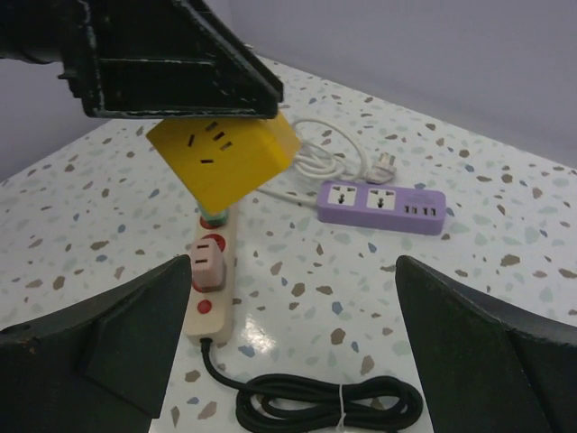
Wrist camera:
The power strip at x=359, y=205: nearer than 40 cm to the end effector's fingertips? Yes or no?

yes

